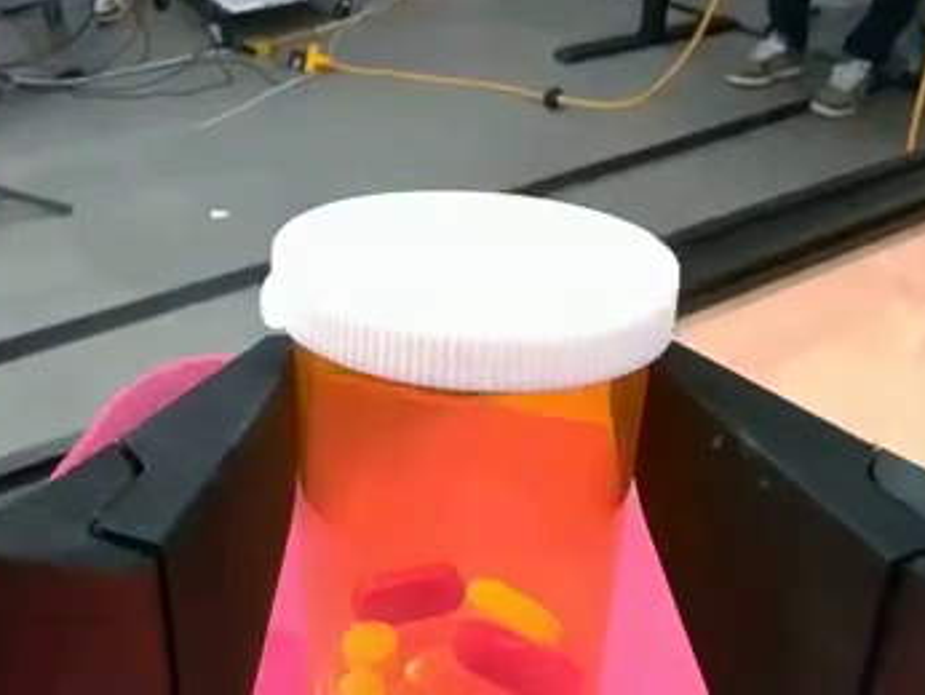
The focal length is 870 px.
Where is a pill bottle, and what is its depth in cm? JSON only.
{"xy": [471, 308], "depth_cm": 8.3}
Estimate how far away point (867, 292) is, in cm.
28.9
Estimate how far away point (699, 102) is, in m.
2.37
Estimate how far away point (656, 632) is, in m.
0.18
